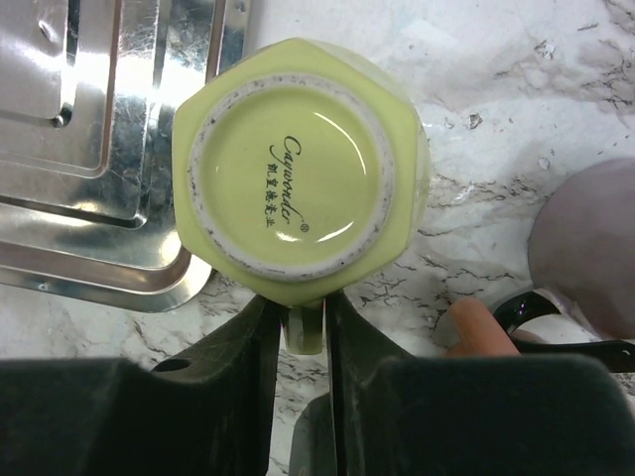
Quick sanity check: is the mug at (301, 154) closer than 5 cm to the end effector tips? no
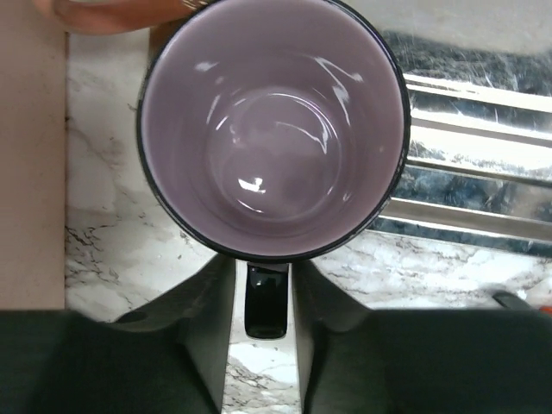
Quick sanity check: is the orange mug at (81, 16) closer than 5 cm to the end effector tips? no
